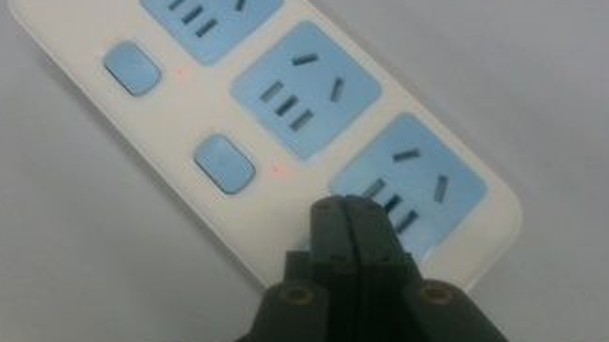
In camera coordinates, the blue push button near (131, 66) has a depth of 124 mm.
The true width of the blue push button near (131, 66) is 11 mm.
